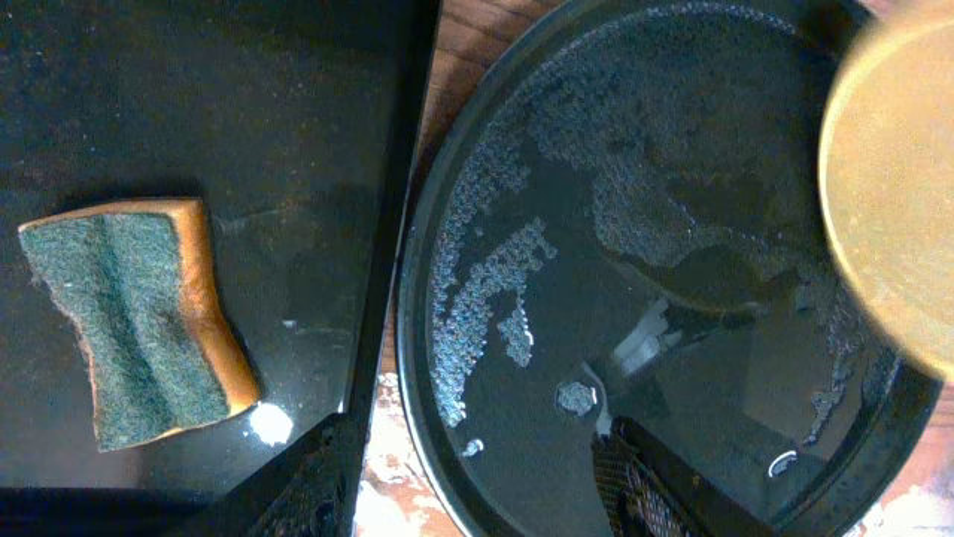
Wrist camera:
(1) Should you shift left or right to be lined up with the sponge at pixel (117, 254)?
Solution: Easy: left.
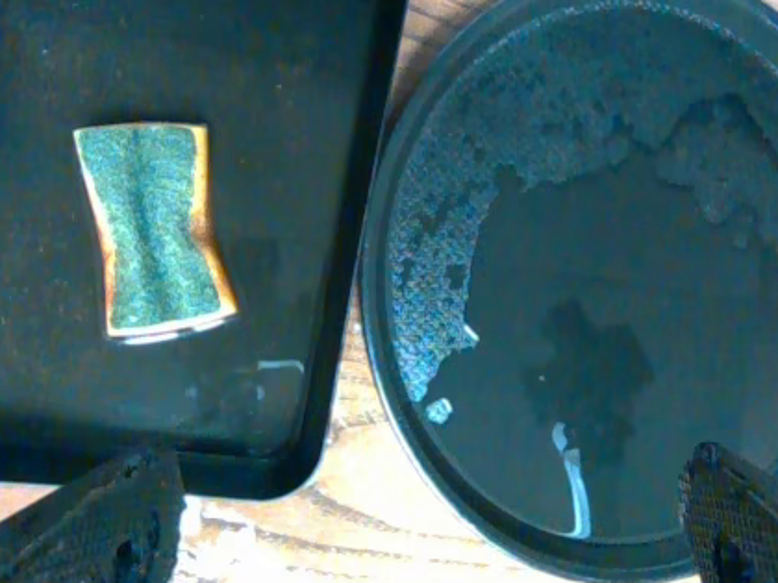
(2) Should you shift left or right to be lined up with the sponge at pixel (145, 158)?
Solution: Easy: left.
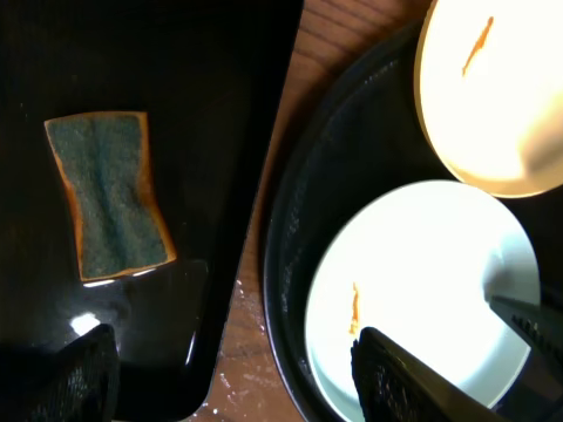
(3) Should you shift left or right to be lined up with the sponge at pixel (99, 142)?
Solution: Easy: left.
